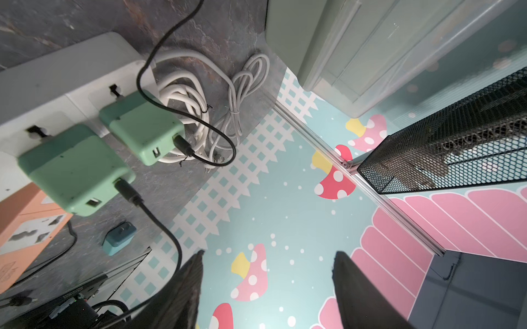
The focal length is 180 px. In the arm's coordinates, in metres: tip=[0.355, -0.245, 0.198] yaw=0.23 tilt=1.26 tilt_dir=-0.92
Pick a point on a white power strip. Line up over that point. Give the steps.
White power strip: pixel (55, 93)
Going straight down, the gripper lands at: (8, 39)
Gap right in the image ≈ -0.010 m, ignoring height (the point only appears right of the landing spot because of the viewpoint)
Gap up in the image ≈ -0.012 m
Image right, in the arm's axes = (cos(yaw), sin(yaw)) = (cos(0.23), sin(0.23)) = (0.974, 0.228)
Image up, in the arm's axes = (-sin(yaw), cos(yaw)) = (-0.228, 0.974)
Move = gap right × image right + gap up × image up = -0.010 × (0.974, 0.228) + (-0.012) × (-0.228, 0.974) = (-0.007, -0.014) m
New position = tip + move = (0.355, -0.245) + (-0.007, -0.014) = (0.348, -0.259) m
Length of the move = √((-0.007)² + (-0.014)²) = 0.016 m
Lined up to begin with (within 0.02 m)? 0.016 < 0.02, so yes
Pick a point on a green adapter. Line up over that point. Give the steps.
Green adapter: pixel (147, 128)
Going straight down, the gripper lands at: (8, 39)
Gap right in the image ≈ 0.002 m
Gap up in the image ≈ -0.041 m
Image right, in the arm's axes = (cos(yaw), sin(yaw)) = (cos(0.23), sin(0.23)) = (0.974, 0.228)
Image up, in the arm's axes = (-sin(yaw), cos(yaw)) = (-0.228, 0.974)
Move = gap right × image right + gap up × image up = 0.002 × (0.974, 0.228) + (-0.041) × (-0.228, 0.974) = (0.011, -0.039) m
New position = tip + move = (0.355, -0.245) + (0.011, -0.039) = (0.366, -0.284) m
Length of the move = √(0.011² + (-0.039)²) = 0.041 m
Lined up to begin with (within 0.02 m)? 0.041 ≥ 0.02, so no
